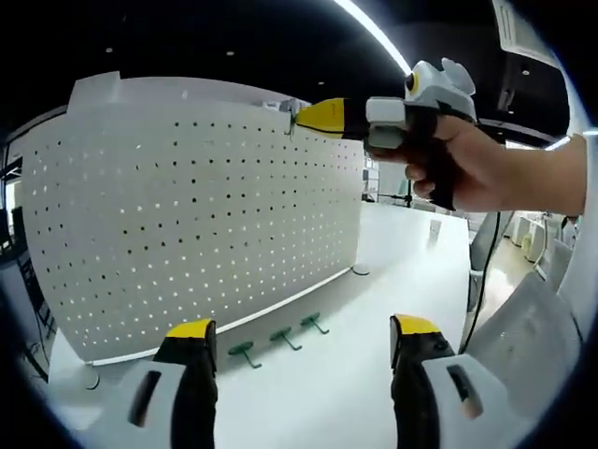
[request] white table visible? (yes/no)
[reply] yes
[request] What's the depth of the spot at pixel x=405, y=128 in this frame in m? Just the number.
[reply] 0.129
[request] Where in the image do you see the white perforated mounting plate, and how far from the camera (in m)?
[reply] x=187, y=215, 0.232 meters
